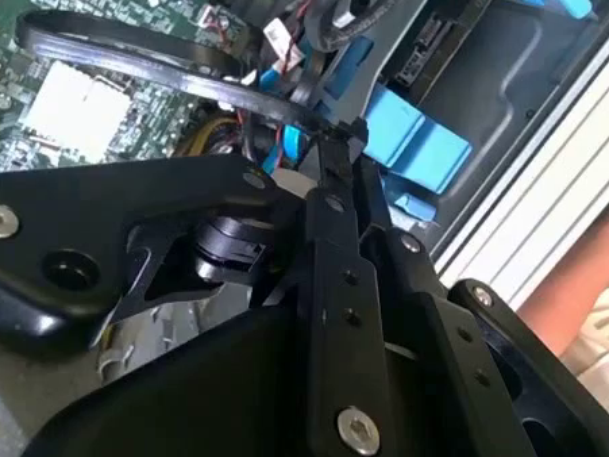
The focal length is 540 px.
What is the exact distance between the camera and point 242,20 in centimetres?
30.4

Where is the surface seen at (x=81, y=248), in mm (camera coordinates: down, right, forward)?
(3, -31, 74)

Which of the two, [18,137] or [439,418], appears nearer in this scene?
[439,418]

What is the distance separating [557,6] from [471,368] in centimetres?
19.2

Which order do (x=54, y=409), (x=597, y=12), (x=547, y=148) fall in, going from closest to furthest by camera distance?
(x=54, y=409)
(x=597, y=12)
(x=547, y=148)

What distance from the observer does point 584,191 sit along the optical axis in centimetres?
48.1

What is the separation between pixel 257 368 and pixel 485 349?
39mm

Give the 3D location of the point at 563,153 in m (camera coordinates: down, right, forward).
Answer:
(-0.064, 0.223, 0.449)

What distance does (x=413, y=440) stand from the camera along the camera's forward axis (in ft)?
0.25

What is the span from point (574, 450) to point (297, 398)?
0.169ft

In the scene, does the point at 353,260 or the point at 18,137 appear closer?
the point at 353,260

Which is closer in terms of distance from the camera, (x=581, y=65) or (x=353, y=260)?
(x=353, y=260)

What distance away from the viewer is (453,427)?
0.249 ft

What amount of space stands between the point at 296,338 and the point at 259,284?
3.4 centimetres

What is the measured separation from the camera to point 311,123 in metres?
0.15

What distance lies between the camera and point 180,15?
293mm

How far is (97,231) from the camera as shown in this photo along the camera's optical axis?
3.07 inches

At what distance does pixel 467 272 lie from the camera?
19.22 inches

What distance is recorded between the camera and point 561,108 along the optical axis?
0.705ft

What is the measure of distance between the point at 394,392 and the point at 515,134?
0.18 metres

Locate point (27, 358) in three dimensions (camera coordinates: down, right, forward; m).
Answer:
(0.016, -0.034, 0.067)

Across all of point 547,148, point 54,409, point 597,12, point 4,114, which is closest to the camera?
point 54,409
